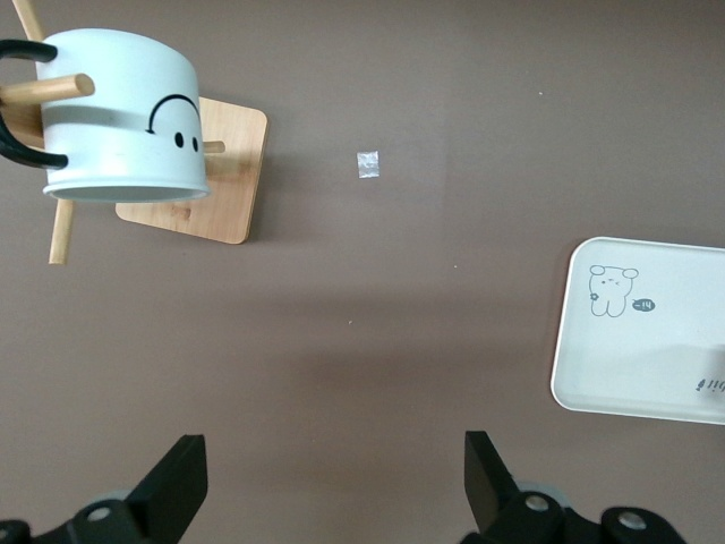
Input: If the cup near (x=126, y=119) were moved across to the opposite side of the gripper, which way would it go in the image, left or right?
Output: right
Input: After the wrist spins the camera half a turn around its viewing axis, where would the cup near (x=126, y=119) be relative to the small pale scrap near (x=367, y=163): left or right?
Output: right
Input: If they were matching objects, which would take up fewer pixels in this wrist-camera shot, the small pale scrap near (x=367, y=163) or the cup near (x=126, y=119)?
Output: the small pale scrap
